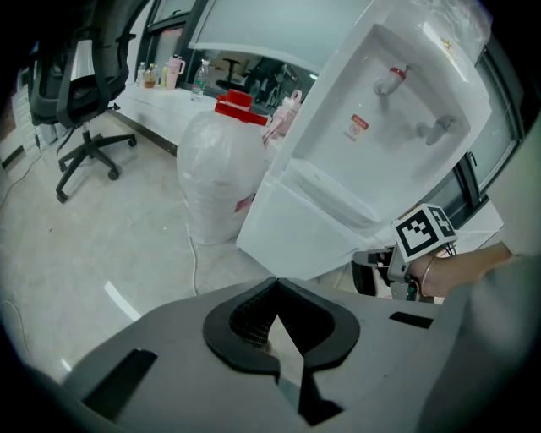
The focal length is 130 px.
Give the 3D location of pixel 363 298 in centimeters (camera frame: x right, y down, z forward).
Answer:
(5.7, 5.2, 6.2)

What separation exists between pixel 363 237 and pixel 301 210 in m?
0.176

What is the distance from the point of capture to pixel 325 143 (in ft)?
0.705

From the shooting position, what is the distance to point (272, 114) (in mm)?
651

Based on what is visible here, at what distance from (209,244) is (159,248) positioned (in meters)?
0.213

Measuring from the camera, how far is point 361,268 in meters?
0.556

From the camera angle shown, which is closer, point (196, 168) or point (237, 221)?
point (196, 168)

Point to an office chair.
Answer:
(79, 93)

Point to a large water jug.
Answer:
(222, 170)

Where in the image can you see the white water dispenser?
(379, 110)

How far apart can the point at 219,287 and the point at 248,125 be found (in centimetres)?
54.3

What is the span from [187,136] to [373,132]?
1.252ft

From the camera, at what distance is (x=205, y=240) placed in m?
0.487

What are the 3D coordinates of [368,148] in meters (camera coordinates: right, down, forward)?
(0.177, -0.124, 0.187)

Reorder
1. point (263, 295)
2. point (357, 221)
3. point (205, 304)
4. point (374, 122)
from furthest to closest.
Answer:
point (357, 221), point (374, 122), point (263, 295), point (205, 304)

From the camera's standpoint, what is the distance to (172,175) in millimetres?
644

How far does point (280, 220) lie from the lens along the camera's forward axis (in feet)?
1.065

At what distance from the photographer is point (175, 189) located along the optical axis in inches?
23.77

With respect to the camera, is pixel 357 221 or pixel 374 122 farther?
pixel 357 221

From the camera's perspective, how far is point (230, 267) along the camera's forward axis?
0.494 meters
